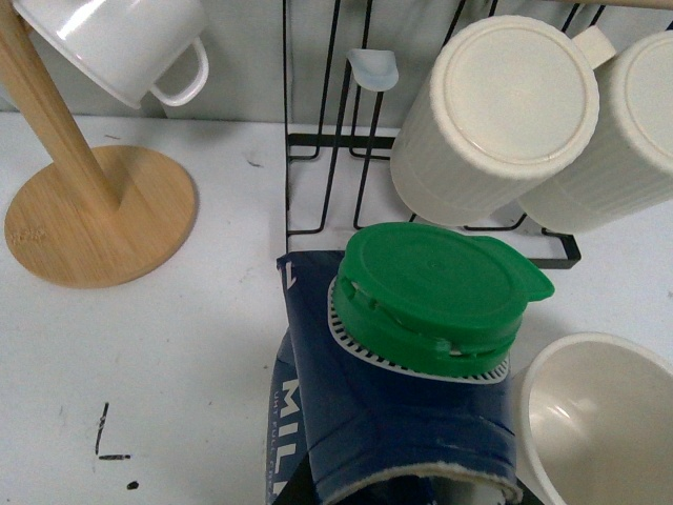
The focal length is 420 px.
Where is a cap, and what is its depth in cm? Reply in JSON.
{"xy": [436, 284], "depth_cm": 7.2}
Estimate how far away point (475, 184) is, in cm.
18.8
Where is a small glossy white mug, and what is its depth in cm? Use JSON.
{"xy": [117, 42], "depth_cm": 19.9}
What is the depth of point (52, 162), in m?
0.331
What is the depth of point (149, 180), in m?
0.313
